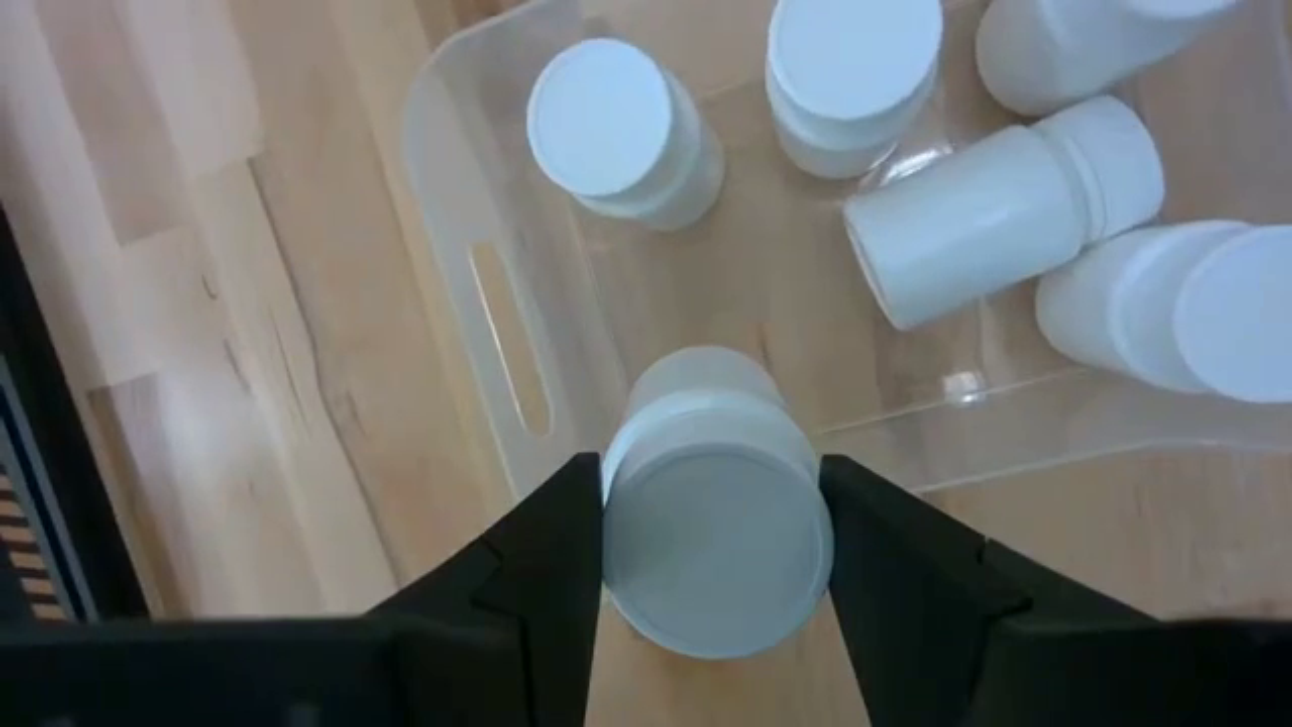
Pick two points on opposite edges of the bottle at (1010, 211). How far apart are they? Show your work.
Physical size ≈ 3.7 cm
Edges: (980, 142), (1038, 273)
Apparent size = √((1038 − 980)² + (273 − 142)²) = 143 px
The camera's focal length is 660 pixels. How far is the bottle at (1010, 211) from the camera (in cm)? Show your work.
Depth = focal length × physical size ÷ apparent size = 660 × 3.7 ÷ 143 = 17.1 cm
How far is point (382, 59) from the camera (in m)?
0.24
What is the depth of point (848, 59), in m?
0.14
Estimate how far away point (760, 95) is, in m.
0.21
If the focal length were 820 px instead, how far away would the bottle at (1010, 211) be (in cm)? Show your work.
Depth = focal length × physical size ÷ apparent size = 820 × 3.7 ÷ 143 = 21.2 cm
